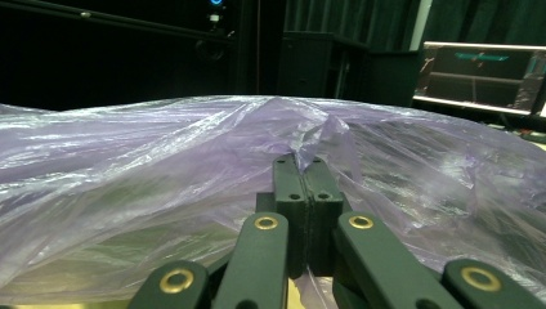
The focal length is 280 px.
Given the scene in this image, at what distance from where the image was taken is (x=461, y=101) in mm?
1611

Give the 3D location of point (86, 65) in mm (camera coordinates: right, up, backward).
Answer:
(-789, 381, -1183)

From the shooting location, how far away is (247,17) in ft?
5.04

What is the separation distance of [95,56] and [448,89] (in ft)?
6.07

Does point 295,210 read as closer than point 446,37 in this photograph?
Yes

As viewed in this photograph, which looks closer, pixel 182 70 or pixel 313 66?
pixel 182 70

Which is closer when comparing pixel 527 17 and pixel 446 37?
pixel 527 17

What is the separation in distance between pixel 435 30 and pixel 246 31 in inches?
50.14

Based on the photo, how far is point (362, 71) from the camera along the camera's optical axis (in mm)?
2065

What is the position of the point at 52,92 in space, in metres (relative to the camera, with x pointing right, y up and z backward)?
(-0.900, 0.255, -1.135)

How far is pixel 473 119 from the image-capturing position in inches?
62.88

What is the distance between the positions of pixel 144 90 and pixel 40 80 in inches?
15.72

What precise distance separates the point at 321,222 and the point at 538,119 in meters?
1.95

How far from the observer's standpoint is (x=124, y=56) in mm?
1269

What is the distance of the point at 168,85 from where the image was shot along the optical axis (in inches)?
56.67

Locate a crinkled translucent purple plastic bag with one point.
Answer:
(193, 168)

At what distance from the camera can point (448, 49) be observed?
1.62m

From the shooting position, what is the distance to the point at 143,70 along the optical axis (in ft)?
4.41
